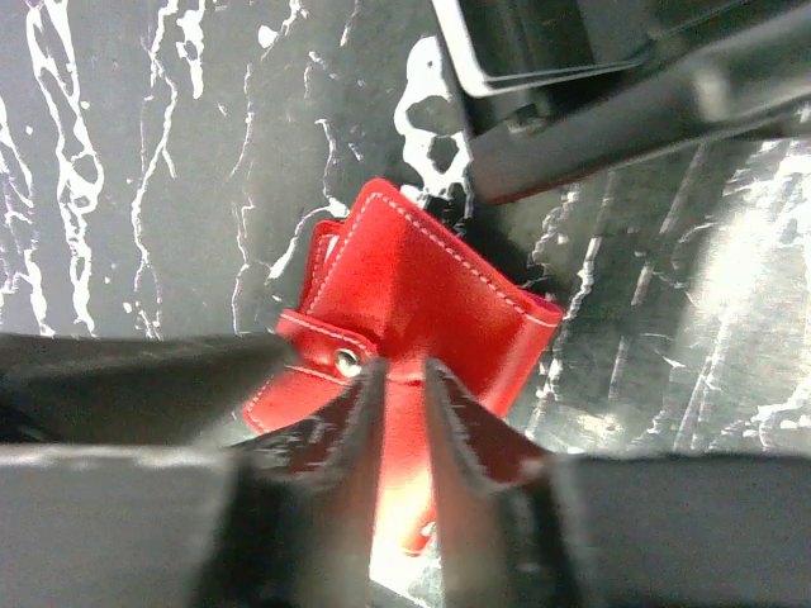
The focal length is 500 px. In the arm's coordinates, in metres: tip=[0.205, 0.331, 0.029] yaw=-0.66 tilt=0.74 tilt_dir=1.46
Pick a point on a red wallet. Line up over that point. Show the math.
Red wallet: pixel (425, 298)
Going straight down, the gripper lands at: (404, 373)
Offset right in the image ≈ 0.007 m
Offset up in the image ≈ 0.025 m
Image right, in the arm's axes = (cos(yaw), sin(yaw)) = (cos(-0.66), sin(-0.66)) = (0.790, -0.613)
Image up, in the arm's axes = (-sin(yaw), cos(yaw)) = (0.613, 0.790)
Move = offset right × image right + offset up × image up = 0.007 × (0.790, -0.613) + 0.025 × (0.613, 0.790) = (0.021, 0.015) m
Target = tip + move = (0.205, 0.331) + (0.021, 0.015) = (0.226, 0.346) m
Length of the move = √(0.021² + 0.015²) = 0.026 m
Lined up before moving (within 0.02 m)? 0.026 ≥ 0.02, so no
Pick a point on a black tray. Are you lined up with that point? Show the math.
Black tray: pixel (507, 52)
Going straight down, the gripper lands at: (404, 373)
Offset right in the image ≈ 0.038 m
Offset up in the image ≈ 0.076 m
Image right, in the arm's axes = (cos(yaw), sin(yaw)) = (cos(-0.66), sin(-0.66)) = (0.790, -0.613)
Image up, in the arm's axes = (-sin(yaw), cos(yaw)) = (0.613, 0.790)
Move = offset right × image right + offset up × image up = 0.038 × (0.790, -0.613) + 0.076 × (0.613, 0.790) = (0.077, 0.037) m
Target = tip + move = (0.205, 0.331) + (0.077, 0.037) = (0.282, 0.368) m
Length of the move = √(0.077² + 0.037²) = 0.085 m
Lined up (within 0.02 m)? 0.085 ≥ 0.02, so no
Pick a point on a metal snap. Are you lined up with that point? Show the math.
Metal snap: pixel (345, 362)
Going straight down, the gripper lands at: (404, 373)
Offset right in the image ≈ -0.019 m
Offset up in the image ≈ 0.002 m
Image right, in the arm's axes = (cos(yaw), sin(yaw)) = (cos(-0.66), sin(-0.66)) = (0.790, -0.613)
Image up, in the arm's axes = (-sin(yaw), cos(yaw)) = (0.613, 0.790)
Move = offset right × image right + offset up × image up = -0.019 × (0.790, -0.613) + 0.002 × (0.613, 0.790) = (-0.014, 0.013) m
Target = tip + move = (0.205, 0.331) + (-0.014, 0.013) = (0.191, 0.344) m
Length of the move = √((-0.014)² + 0.013²) = 0.019 m
Lined up (within 0.02 m)? 0.019 < 0.02, so yes
